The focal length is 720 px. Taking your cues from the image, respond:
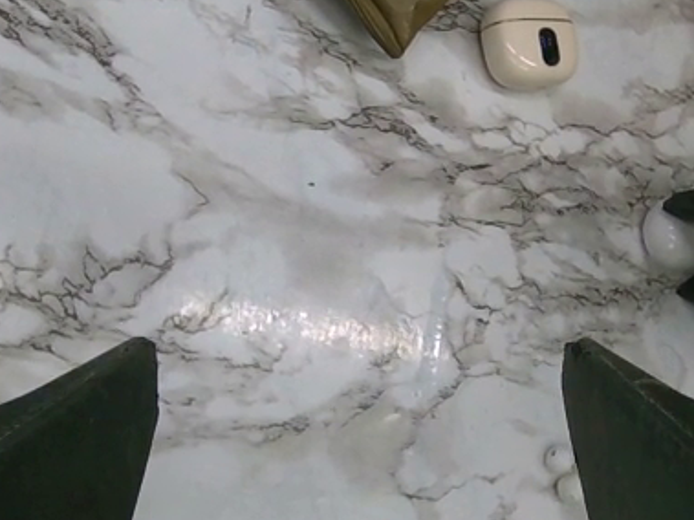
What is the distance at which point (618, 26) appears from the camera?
404mm

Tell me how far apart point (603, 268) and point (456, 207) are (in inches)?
3.86

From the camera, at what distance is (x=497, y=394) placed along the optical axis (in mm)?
331

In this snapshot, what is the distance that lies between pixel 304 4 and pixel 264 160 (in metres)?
0.073

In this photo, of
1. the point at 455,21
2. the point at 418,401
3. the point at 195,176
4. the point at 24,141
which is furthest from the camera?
the point at 455,21

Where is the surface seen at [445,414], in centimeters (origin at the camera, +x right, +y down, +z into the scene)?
(4.4, 6.9, 31.7)

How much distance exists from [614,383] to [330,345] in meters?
0.187

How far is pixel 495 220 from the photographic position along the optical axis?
34.4cm

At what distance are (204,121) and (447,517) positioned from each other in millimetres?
196

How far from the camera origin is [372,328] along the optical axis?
1.003 feet

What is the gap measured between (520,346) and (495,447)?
4.9 centimetres

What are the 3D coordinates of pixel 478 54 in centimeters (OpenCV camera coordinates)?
(6.6, -10.2, 35.3)

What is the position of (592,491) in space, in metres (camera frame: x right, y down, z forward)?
(0.044, 0.042, 0.127)

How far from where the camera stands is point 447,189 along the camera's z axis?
1.093 ft

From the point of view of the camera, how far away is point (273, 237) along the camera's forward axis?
290mm

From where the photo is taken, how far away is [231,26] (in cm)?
29.3

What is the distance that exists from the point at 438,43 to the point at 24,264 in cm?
20.8

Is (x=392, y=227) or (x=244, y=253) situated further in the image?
(x=392, y=227)

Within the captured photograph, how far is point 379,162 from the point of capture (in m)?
0.318

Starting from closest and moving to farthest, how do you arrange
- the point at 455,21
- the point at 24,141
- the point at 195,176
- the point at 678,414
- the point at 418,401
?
the point at 678,414
the point at 24,141
the point at 195,176
the point at 418,401
the point at 455,21

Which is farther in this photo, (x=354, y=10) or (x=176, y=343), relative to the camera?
(x=354, y=10)

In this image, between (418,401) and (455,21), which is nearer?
(418,401)

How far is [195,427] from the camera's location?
0.873 ft
